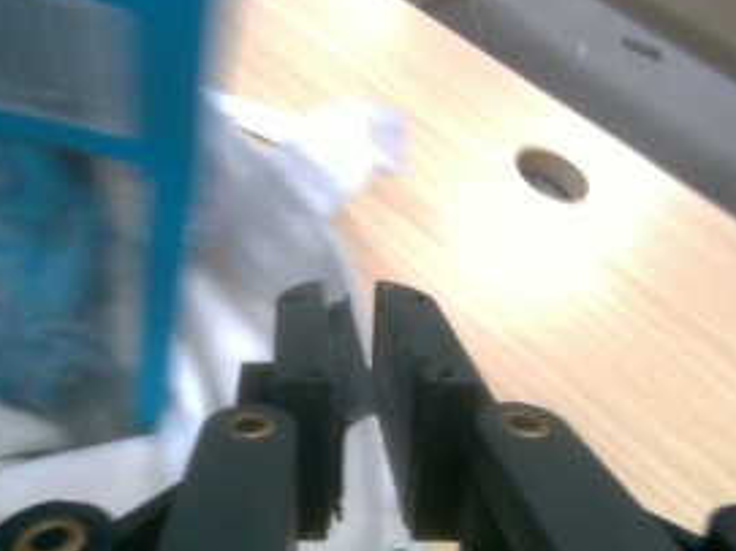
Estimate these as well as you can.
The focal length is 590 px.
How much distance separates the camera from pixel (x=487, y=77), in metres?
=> 0.450 m from the camera.
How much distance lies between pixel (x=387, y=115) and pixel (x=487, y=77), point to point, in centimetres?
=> They're about 11.4 cm apart.
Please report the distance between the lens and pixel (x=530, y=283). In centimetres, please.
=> Approximately 32.8 cm.
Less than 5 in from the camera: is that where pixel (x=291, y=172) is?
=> no
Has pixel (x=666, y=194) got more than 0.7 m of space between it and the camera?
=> no
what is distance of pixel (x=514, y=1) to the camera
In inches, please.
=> Depth: 83.1 in.
